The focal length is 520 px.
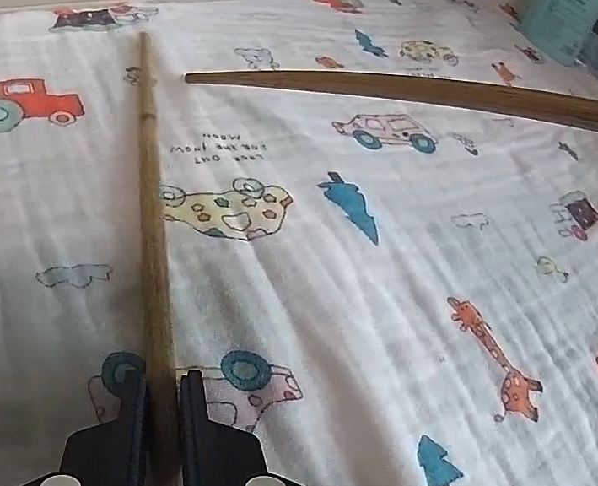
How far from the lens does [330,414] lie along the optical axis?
0.138 m

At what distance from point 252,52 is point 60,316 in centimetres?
17.4

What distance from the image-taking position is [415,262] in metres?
0.189

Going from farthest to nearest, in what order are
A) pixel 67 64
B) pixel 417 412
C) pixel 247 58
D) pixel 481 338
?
1. pixel 247 58
2. pixel 67 64
3. pixel 481 338
4. pixel 417 412

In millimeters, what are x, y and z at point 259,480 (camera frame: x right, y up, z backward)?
(-5, -39, -80)

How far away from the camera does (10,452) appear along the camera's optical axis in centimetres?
10.1

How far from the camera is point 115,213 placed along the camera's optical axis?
15.6 centimetres

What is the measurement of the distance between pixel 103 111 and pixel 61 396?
11.6 cm

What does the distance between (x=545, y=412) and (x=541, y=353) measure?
2.5 cm

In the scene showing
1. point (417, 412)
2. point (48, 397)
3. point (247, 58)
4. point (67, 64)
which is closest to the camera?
point (48, 397)

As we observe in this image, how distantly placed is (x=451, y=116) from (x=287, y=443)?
209mm

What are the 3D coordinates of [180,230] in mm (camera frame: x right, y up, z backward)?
(-37, 4, -161)

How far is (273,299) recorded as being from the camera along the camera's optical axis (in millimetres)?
156

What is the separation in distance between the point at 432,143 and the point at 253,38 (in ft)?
0.349

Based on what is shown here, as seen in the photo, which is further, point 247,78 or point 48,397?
point 247,78

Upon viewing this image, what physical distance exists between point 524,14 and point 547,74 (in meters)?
0.121

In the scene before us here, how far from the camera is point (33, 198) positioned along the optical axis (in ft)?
0.490

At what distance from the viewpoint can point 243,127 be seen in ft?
0.669

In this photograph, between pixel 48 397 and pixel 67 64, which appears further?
pixel 67 64

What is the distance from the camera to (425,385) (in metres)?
0.156

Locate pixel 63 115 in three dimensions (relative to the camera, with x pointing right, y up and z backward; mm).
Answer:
(-87, 50, -178)

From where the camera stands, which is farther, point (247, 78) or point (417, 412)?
point (247, 78)

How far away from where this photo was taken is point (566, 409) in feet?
0.566
